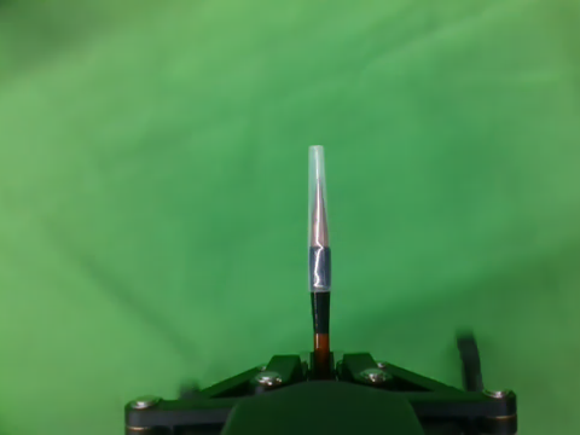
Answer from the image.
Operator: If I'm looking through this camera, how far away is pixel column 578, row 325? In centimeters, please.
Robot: 49.6cm.
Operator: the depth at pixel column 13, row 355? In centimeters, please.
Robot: 51.0cm.
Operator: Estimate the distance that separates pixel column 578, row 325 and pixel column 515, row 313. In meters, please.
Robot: 0.066m.
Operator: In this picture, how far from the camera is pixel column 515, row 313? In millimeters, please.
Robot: 487mm.
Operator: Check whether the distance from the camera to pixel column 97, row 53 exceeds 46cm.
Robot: No.
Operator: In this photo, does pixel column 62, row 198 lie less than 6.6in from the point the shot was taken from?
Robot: No.
